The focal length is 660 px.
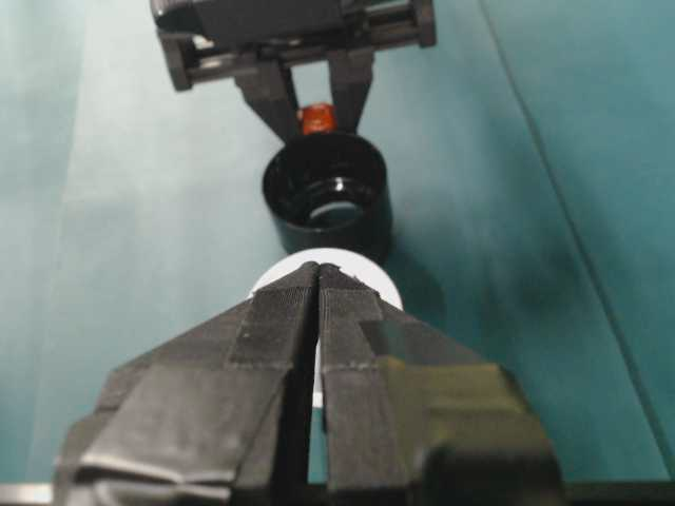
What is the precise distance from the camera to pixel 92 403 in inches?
15.10

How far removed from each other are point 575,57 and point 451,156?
0.136 m

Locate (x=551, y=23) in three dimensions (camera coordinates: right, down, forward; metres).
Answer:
(0.158, -0.206, 0.517)

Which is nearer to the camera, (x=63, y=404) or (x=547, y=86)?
(x=63, y=404)

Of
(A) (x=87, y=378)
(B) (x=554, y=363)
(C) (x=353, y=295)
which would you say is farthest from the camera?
(A) (x=87, y=378)

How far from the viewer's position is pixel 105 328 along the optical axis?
41.1cm

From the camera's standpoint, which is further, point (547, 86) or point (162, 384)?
point (547, 86)

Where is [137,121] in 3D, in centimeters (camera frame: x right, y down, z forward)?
(-16.7, -12.7, 51.4)

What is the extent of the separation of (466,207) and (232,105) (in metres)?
0.205

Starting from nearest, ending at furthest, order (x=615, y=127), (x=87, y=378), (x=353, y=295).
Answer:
(x=353, y=295) → (x=87, y=378) → (x=615, y=127)

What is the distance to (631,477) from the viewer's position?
0.326 meters

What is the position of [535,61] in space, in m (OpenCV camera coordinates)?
(0.139, -0.168, 0.495)

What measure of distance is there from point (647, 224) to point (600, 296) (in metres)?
0.063

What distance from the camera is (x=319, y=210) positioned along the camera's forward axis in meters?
0.426

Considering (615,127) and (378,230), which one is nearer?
(378,230)

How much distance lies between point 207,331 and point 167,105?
0.477 meters

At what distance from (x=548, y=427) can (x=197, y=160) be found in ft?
0.999

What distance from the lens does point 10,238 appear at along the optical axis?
464 millimetres

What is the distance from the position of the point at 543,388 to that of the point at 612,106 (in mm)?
225

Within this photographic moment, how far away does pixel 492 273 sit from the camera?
15.67 inches

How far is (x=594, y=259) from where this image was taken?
39.6 centimetres

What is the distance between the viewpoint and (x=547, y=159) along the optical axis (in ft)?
1.448

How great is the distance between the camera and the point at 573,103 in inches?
18.38
